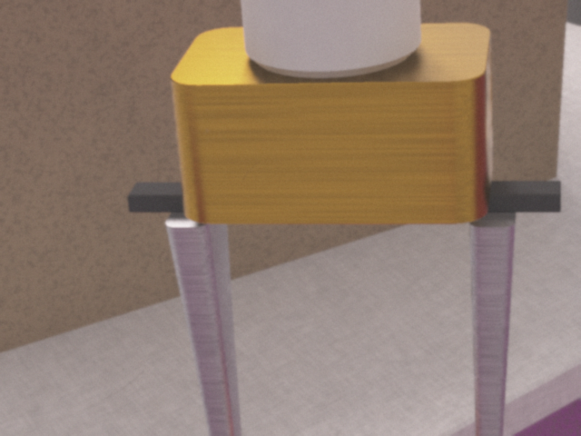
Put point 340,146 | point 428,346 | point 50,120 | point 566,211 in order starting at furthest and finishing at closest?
point 566,211
point 428,346
point 50,120
point 340,146

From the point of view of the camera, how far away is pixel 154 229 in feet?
2.93

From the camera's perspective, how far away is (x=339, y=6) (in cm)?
43.9

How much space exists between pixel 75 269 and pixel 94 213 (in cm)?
3.6

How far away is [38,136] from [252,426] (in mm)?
189

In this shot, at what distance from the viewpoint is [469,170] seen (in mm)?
452

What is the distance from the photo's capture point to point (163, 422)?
84.1cm

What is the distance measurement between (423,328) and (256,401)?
4.27 inches

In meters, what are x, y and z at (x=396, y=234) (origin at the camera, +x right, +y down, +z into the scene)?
(0.064, 0.010, 0.964)

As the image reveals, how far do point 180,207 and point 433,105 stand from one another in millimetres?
94

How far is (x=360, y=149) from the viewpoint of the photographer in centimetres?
45.3

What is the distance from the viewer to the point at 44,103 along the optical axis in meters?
0.82

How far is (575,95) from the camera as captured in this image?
1079mm

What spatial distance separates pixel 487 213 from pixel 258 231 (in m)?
0.45

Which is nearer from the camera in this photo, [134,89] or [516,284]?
[134,89]

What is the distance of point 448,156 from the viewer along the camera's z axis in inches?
17.69

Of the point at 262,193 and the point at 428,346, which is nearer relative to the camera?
the point at 262,193

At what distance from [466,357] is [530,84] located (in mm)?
182

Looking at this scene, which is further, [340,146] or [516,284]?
[516,284]

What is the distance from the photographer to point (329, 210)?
0.46 metres

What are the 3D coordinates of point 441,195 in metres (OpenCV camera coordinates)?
(0.043, -0.006, 0.455)

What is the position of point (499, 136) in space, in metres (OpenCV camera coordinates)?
(0.127, -0.049, 0.964)

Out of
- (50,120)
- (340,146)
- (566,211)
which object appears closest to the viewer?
(340,146)
